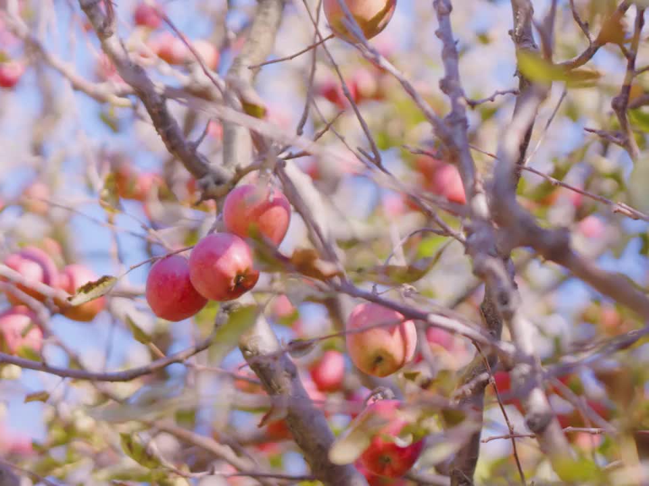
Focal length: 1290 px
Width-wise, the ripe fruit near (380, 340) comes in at 0.07 meters.
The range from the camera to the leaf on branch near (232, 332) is 1.05 meters.
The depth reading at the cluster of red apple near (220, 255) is 1.21 meters.
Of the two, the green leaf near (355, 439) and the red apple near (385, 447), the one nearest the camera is the green leaf.
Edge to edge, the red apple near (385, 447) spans 0.06 meters.
